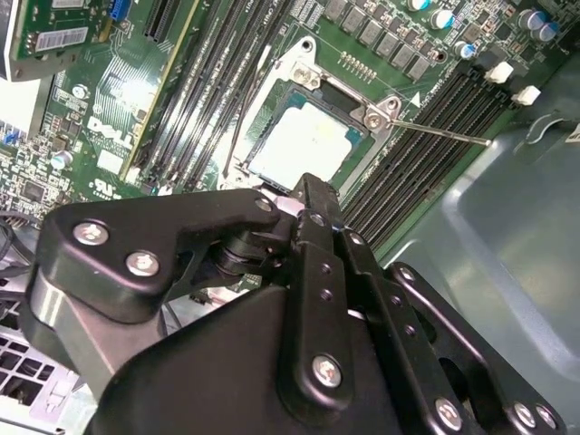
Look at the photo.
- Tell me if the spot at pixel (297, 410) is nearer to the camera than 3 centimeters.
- no
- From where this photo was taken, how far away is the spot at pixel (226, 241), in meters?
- 0.105 meters
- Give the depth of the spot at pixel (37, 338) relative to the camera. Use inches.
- 2.9 inches
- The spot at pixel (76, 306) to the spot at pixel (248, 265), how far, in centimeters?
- 5.2 centimeters
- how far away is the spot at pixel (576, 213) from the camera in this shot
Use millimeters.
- 149 millimeters
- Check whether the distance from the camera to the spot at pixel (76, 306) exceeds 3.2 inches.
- no
